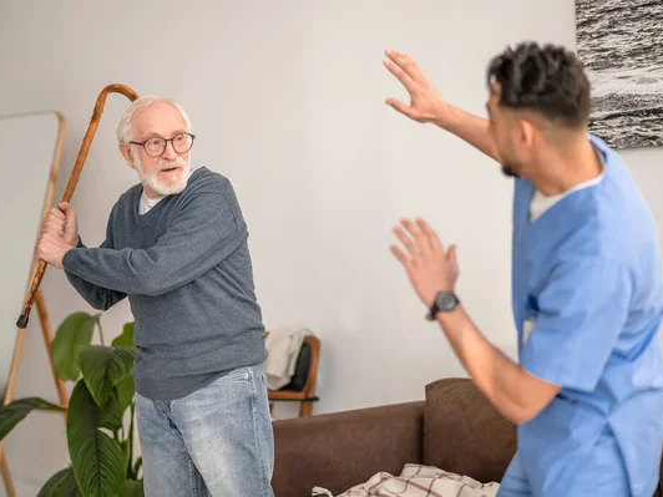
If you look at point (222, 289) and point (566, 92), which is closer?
point (566, 92)

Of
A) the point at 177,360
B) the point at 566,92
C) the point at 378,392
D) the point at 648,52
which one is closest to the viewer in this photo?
the point at 566,92

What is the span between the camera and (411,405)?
3.15 metres

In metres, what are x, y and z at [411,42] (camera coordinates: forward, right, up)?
(3.45, 0.28, 0.72)

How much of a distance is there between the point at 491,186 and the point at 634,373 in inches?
72.1

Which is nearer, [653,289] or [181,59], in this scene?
[653,289]

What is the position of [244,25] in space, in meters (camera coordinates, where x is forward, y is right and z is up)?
(3.84, -0.34, 0.87)

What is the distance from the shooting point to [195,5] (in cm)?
397

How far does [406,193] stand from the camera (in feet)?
11.5

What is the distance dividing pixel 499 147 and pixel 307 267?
2.24 metres

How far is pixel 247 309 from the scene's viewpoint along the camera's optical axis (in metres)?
2.35

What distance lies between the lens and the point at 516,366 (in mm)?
1486

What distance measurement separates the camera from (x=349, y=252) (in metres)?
3.62

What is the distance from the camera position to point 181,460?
238 cm

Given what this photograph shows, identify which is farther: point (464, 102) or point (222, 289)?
point (464, 102)

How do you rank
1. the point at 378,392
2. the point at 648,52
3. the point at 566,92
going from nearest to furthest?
the point at 566,92, the point at 648,52, the point at 378,392

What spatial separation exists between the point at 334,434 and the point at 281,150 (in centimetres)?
122

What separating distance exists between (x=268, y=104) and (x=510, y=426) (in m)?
1.61

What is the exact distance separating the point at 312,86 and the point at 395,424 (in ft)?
4.36

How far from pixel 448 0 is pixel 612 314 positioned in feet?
7.02

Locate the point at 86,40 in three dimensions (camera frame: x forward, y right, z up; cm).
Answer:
(428, -106, 90)

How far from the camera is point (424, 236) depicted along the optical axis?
1.55 m

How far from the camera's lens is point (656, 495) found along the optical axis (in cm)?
255
